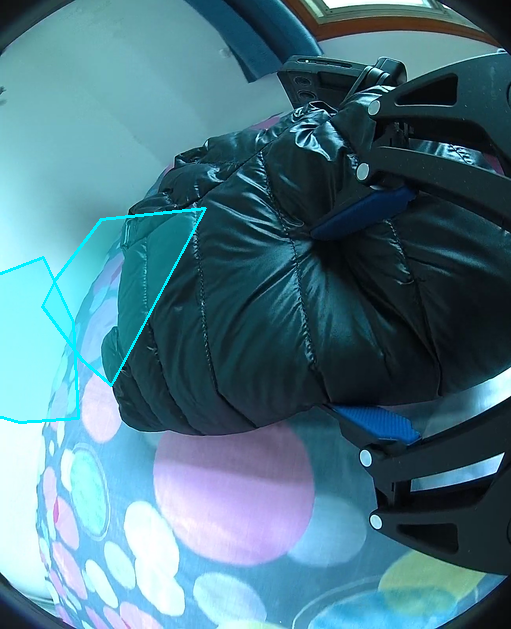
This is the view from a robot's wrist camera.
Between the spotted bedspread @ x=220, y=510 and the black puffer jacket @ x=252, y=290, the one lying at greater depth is the spotted bedspread.
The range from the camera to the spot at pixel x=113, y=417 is 28cm.
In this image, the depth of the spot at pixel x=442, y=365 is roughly 8cm.
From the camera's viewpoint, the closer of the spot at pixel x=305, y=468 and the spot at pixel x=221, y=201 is the spot at pixel x=221, y=201.
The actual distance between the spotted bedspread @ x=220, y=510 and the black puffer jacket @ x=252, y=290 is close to 18cm.
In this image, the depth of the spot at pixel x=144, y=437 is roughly 24cm.
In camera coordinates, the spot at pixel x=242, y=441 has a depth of 18cm.
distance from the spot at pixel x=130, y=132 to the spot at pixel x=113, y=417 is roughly 111cm
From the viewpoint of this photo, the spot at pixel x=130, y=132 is 74cm away.
